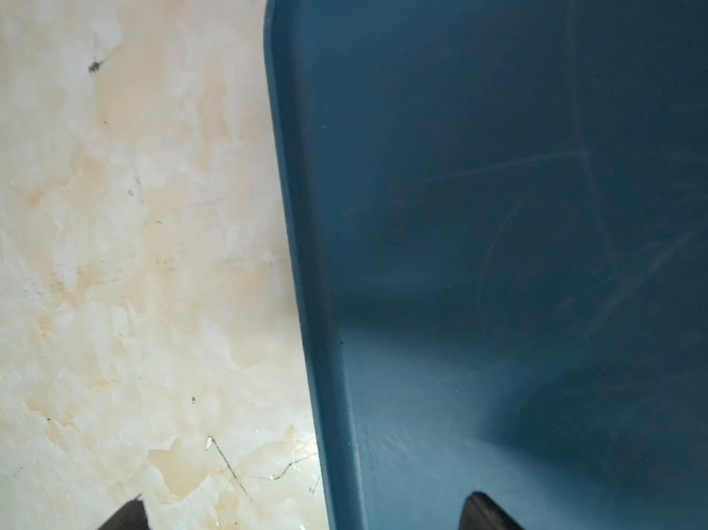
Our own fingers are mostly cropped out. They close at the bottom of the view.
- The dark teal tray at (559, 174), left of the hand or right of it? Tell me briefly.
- Right, I think.
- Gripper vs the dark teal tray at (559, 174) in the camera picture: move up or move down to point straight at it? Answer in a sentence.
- Move the hand up.
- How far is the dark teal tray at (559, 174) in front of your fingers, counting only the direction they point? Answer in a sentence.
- I'd say 4.3 cm.
